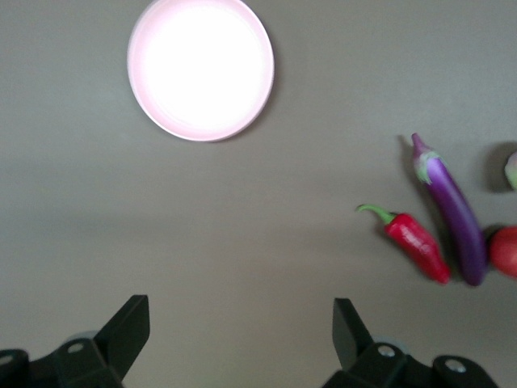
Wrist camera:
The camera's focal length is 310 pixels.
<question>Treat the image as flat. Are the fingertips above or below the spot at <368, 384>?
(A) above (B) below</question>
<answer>(A)</answer>
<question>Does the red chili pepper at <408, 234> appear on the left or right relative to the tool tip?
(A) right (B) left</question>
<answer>(A)</answer>
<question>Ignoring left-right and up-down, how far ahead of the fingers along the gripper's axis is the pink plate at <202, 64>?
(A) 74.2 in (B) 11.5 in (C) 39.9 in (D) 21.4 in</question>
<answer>(B)</answer>
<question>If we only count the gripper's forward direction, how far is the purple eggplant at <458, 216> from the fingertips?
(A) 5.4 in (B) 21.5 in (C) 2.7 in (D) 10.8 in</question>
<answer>(D)</answer>
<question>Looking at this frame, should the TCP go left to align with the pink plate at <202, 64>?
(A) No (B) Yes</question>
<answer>(B)</answer>
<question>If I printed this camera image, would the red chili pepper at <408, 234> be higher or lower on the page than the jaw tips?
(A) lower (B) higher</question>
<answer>(B)</answer>
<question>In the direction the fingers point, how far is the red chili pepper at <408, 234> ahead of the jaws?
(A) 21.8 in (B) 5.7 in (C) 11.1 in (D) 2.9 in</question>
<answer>(C)</answer>
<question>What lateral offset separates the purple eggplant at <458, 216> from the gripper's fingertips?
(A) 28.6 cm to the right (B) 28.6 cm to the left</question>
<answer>(A)</answer>
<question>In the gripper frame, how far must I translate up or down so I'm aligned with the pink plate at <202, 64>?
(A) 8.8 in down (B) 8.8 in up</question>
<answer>(B)</answer>
